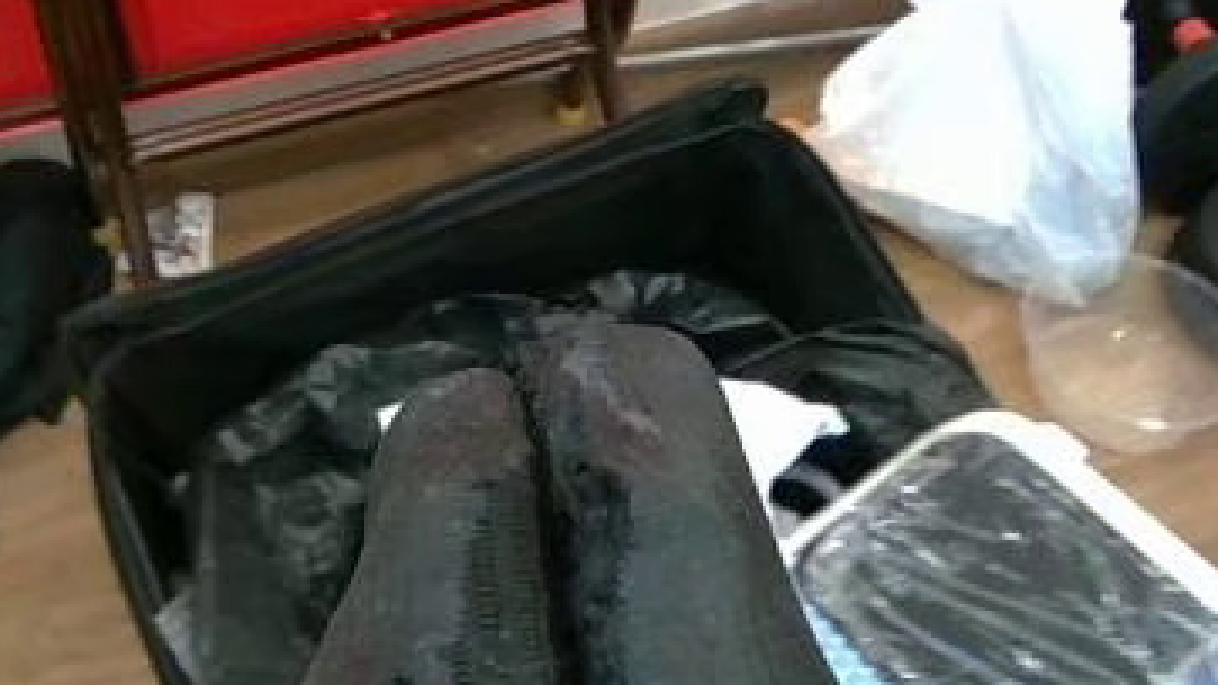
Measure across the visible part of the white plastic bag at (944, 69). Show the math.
Real span ≈ 22.8 cm
Edge pixels: (834, 71), (1131, 68)
Span in pixels = √((1131 − 834)² + (71 − 68)²) = 297 px
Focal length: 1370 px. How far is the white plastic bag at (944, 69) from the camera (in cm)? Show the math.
Distance = focal length × real span / span in pixels = 1370 × 22.8 / 297 = 105.2 cm
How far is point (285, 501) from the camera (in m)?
0.815
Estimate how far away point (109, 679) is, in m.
0.959
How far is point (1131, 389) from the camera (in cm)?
108.4
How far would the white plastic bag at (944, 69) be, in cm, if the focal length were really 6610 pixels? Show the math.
Distance = focal length × real span / span in pixels = 6610 × 22.8 / 297 = 507.4 cm
